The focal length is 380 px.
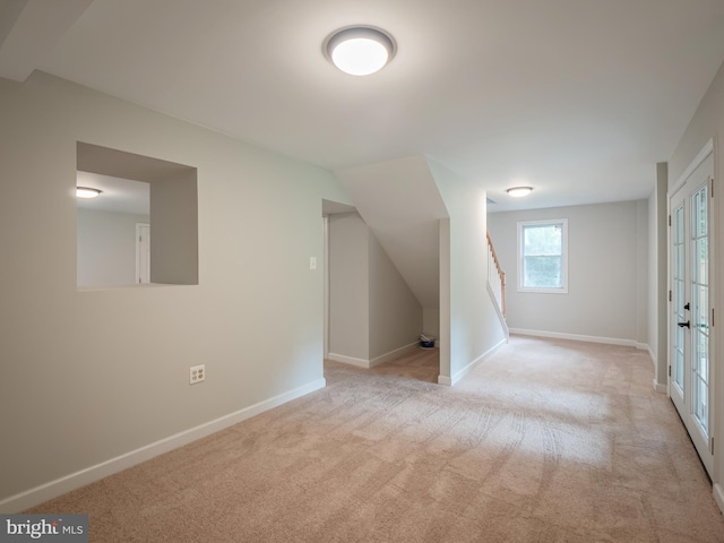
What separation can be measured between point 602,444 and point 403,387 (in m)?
1.81

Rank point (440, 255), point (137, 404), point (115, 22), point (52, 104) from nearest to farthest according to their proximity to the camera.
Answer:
point (115, 22)
point (52, 104)
point (137, 404)
point (440, 255)

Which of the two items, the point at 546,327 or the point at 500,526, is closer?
the point at 500,526

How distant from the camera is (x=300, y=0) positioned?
150 cm

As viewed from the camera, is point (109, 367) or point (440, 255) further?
point (440, 255)

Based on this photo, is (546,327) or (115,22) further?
(546,327)

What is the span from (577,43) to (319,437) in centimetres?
282

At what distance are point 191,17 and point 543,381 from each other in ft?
14.3

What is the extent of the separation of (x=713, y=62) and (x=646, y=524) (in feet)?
7.72

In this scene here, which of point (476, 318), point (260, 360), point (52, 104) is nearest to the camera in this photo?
point (52, 104)

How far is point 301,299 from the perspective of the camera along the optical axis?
371 centimetres

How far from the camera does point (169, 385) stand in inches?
104

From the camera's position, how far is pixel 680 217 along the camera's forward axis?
10.2 feet

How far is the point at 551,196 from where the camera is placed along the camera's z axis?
558cm

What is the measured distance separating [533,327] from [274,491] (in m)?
6.00

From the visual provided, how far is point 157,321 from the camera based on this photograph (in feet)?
8.52

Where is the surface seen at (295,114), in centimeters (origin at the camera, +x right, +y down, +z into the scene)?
(-45, -107, 261)

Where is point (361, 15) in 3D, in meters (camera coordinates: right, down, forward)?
(0.00, -1.08, 1.60)

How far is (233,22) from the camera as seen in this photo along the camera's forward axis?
164cm

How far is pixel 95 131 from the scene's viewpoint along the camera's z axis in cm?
227

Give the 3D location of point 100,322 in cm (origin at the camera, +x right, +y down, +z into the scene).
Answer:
(-159, 31, 231)

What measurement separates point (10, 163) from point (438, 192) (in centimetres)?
322

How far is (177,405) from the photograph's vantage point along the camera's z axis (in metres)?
2.69
